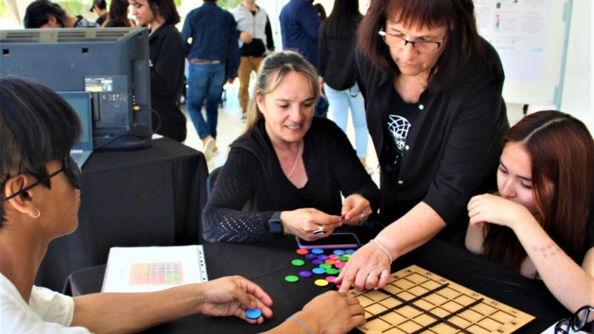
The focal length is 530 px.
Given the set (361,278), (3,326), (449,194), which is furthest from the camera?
(449,194)

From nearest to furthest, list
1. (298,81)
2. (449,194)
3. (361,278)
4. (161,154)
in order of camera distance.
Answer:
(361,278)
(449,194)
(298,81)
(161,154)

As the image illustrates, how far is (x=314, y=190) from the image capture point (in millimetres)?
1719

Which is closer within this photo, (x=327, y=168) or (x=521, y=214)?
(x=521, y=214)

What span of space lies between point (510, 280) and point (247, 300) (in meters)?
0.59

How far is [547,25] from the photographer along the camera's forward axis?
3.16 m

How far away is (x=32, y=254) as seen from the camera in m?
0.80

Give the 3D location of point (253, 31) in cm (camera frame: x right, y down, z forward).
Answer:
(-47, -147, 569)

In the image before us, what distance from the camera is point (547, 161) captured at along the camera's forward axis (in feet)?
4.13

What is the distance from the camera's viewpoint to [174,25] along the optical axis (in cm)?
286

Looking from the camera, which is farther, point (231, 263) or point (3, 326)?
point (231, 263)

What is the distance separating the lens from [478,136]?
55.5 inches

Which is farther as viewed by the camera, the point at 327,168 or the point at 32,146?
the point at 327,168

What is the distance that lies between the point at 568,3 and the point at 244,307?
2.95m

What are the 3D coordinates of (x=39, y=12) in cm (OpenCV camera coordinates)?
(-164, -99, 336)

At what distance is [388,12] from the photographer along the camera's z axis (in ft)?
4.58

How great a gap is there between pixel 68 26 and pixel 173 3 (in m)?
1.09

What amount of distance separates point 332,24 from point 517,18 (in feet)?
3.95

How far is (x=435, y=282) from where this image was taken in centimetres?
113

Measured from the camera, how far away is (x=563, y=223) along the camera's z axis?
1238 mm

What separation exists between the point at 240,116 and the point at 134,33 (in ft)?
13.8

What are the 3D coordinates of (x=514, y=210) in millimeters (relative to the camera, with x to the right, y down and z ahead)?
(498, 100, 1206)

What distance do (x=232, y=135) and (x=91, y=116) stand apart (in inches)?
129
